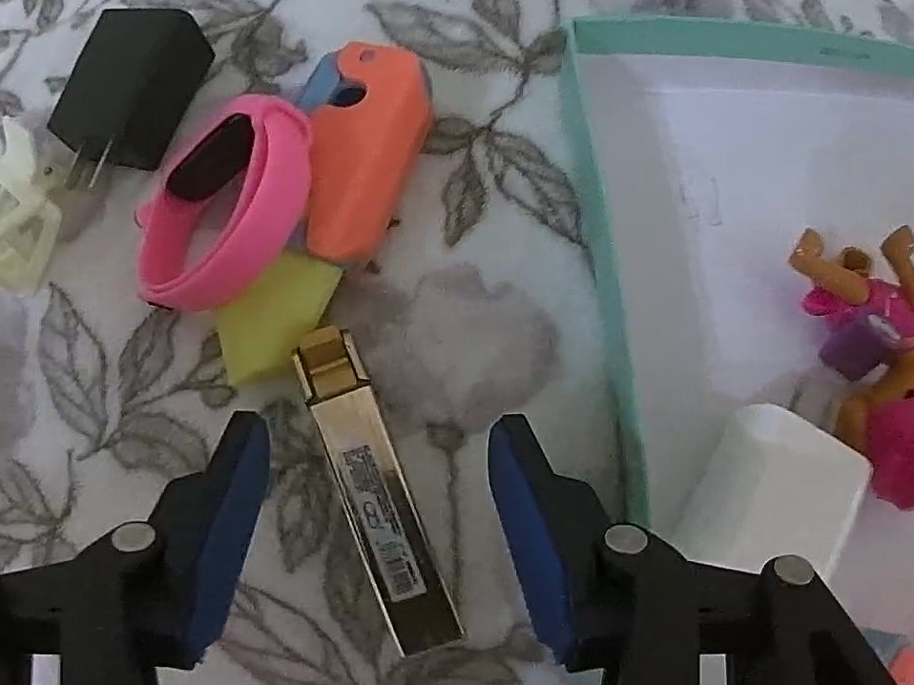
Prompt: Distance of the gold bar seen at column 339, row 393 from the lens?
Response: 133 millimetres

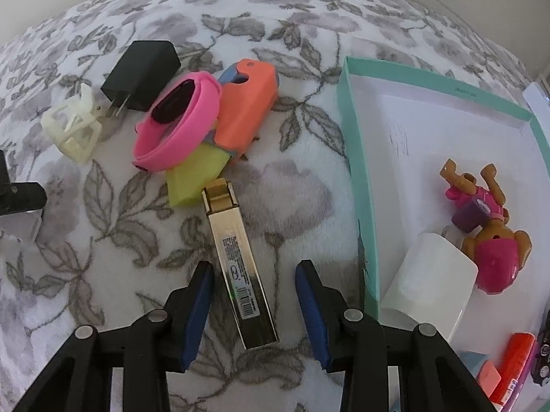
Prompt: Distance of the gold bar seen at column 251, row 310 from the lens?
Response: 100 millimetres

